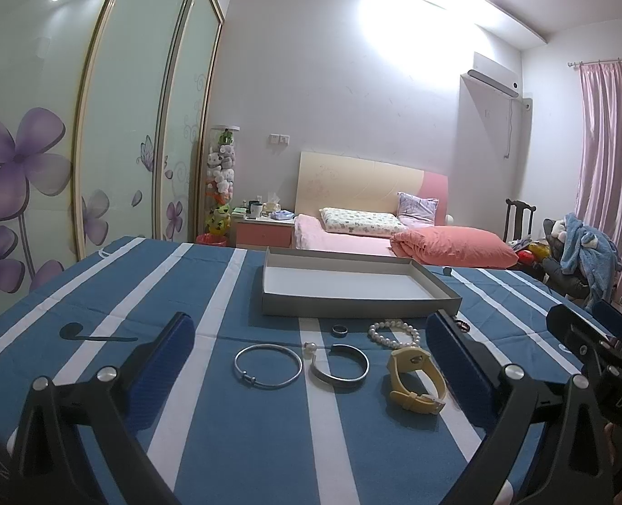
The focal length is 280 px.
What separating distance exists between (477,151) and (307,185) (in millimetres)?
1877

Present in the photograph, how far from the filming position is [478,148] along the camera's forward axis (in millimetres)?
2444

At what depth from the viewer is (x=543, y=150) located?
211.2 centimetres

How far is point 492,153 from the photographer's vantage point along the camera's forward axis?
97.43 inches

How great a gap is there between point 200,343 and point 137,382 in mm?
252

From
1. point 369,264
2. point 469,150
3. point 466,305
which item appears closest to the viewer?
point 466,305

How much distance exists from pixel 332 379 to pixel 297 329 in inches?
4.05

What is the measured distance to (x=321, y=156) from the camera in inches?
89.84

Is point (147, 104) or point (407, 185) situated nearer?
point (147, 104)

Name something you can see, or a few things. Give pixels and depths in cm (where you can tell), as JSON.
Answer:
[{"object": "empty grey tray", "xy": [359, 305], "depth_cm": 38.6}, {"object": "pearl bracelet", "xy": [393, 332]}, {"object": "yellow watch", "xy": [417, 381], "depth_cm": 27.2}, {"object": "nightstand", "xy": [262, 230], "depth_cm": 212.5}, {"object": "small dark ring", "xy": [338, 330]}, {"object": "bed", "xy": [359, 241], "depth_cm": 190.3}]

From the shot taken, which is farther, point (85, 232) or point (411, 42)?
point (411, 42)

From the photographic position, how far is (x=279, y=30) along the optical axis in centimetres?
192.0

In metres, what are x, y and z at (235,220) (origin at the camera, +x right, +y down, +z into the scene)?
(-0.586, -0.242, 2.109)

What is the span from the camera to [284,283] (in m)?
0.480

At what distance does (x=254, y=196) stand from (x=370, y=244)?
1112 mm

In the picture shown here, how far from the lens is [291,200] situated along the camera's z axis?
241.3cm

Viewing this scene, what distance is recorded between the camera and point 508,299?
500mm

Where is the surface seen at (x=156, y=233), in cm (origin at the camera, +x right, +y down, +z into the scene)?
(-94.9, -10.8, 152.8)
